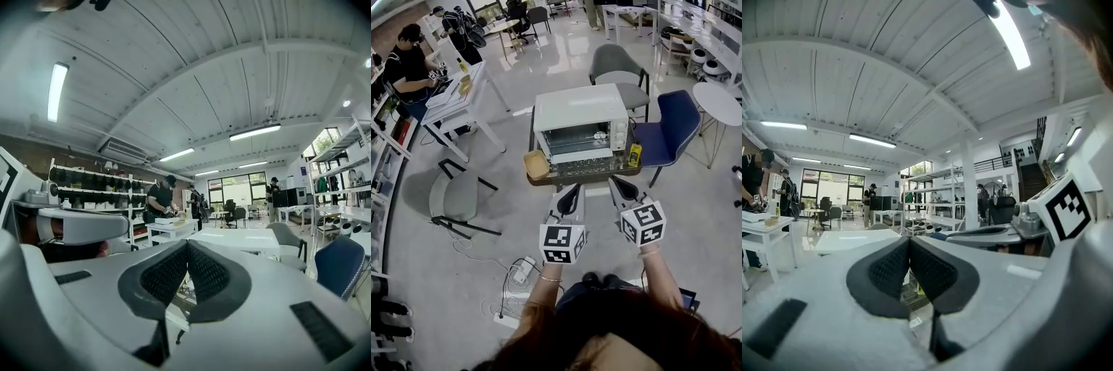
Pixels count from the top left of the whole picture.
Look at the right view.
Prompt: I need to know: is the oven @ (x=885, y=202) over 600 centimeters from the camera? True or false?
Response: False

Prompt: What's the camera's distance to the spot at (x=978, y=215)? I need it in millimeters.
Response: 2542 millimeters

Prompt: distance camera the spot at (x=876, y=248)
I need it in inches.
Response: 2.9 inches

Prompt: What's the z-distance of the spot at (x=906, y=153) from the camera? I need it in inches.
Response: 159.0 inches

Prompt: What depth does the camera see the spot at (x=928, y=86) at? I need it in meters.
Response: 1.328 meters

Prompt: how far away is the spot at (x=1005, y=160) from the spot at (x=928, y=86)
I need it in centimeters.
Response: 711.5 centimeters

